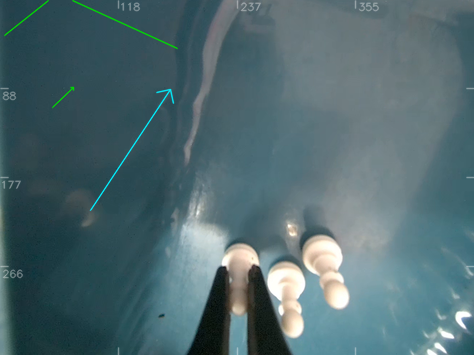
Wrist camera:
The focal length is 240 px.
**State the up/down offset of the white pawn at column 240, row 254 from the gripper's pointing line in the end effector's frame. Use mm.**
2 up

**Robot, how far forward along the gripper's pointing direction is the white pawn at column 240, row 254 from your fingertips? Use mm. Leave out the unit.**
9

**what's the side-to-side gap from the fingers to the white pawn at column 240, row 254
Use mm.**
3 to the right

